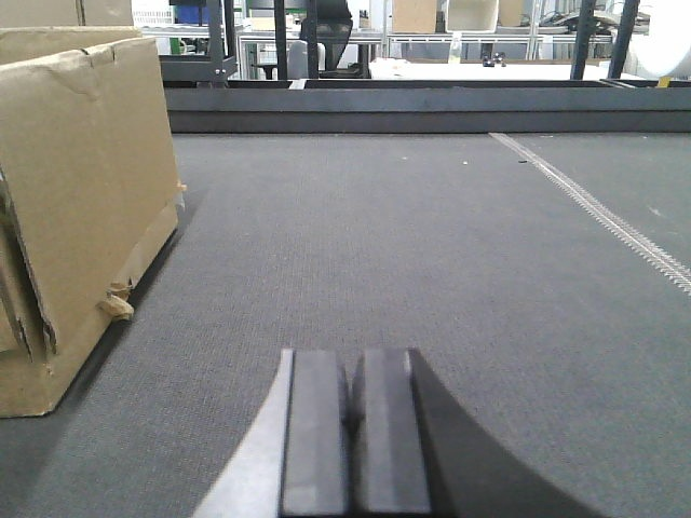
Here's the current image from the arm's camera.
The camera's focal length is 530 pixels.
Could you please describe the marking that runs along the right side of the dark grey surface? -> A light, ridged diagonal strip
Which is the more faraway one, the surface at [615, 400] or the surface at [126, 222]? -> the surface at [126, 222]
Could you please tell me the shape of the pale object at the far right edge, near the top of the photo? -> Rounded
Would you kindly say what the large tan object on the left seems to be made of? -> Cardboard
